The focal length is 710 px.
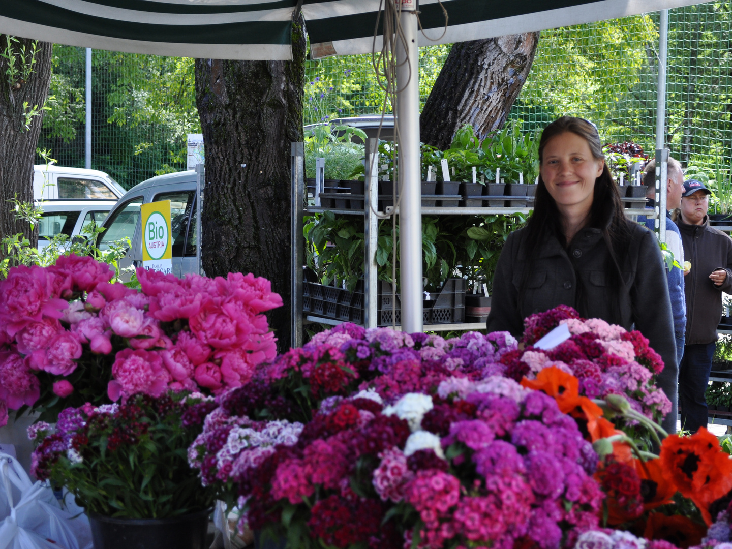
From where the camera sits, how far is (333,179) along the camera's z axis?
150 inches

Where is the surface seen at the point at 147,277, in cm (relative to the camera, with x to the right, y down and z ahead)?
(-55, 1, 180)

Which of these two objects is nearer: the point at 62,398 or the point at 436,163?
the point at 62,398

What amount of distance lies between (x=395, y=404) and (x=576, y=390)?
0.28 metres

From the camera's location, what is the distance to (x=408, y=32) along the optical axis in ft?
6.30

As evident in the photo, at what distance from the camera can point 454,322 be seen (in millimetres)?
3843

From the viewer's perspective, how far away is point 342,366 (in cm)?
126

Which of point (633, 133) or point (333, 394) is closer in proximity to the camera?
point (333, 394)

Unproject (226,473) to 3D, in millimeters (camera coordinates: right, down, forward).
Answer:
(-208, 298, 1069)

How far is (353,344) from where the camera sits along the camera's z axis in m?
1.40

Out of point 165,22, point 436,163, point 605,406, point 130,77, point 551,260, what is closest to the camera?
point 605,406

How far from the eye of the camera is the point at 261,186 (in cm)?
398

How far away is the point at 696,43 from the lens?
14211 mm

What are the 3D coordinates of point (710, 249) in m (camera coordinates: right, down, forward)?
(2.52, -0.18, 5.17)

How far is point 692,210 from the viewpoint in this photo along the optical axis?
204 inches

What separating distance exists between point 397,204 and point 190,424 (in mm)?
879

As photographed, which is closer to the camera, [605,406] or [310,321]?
[605,406]

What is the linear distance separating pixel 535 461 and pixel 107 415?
2.80 feet

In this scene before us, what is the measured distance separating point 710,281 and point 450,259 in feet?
7.48

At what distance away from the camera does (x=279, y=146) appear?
401cm

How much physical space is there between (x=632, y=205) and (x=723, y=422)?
2532 millimetres

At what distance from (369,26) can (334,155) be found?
4.46ft

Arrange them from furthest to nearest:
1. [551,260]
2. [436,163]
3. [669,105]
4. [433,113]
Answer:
[669,105] > [433,113] > [436,163] > [551,260]
